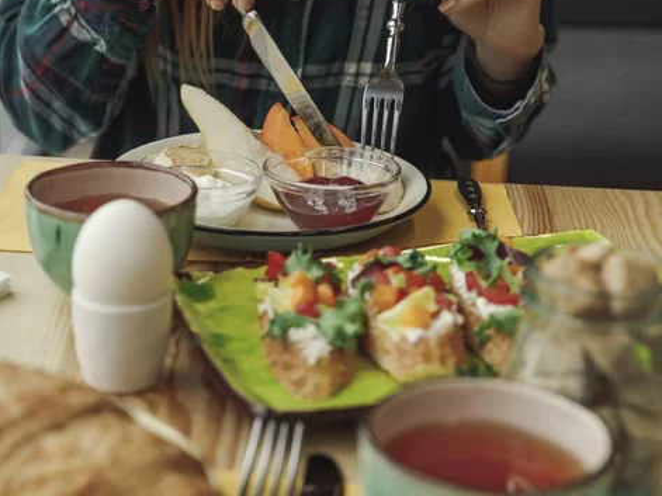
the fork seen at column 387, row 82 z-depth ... 131.7 cm
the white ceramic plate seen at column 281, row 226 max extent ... 20.2 cm
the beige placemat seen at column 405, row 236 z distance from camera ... 119.4 cm
